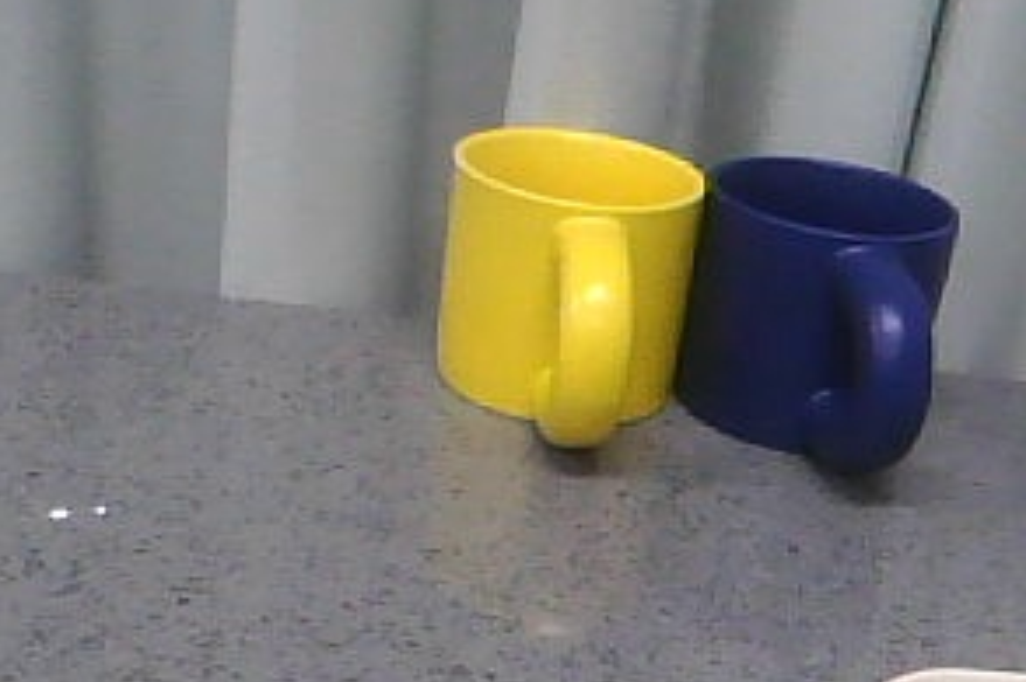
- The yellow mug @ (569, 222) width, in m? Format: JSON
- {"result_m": 0.083}
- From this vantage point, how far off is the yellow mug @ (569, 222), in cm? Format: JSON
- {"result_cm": 55.9}
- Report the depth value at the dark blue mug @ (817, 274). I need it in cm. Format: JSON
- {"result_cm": 56.8}
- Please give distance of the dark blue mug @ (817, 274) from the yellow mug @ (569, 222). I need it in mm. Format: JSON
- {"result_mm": 84}
